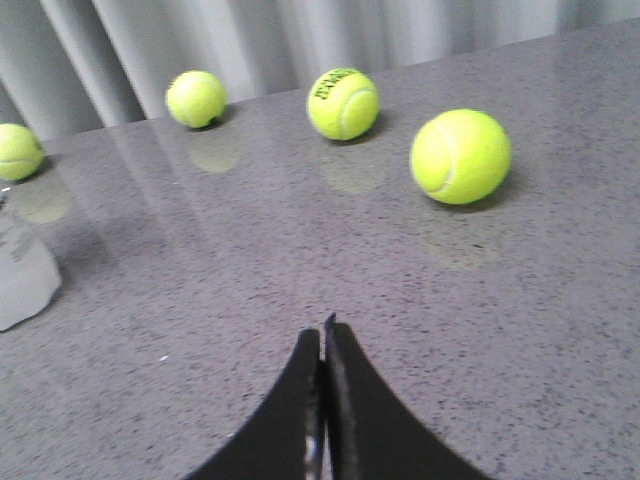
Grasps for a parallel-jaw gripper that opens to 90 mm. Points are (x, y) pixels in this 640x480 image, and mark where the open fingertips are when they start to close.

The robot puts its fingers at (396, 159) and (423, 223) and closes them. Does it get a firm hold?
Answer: No

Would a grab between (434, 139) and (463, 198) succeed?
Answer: Yes

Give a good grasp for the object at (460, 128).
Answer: [[405, 176], [521, 148]]

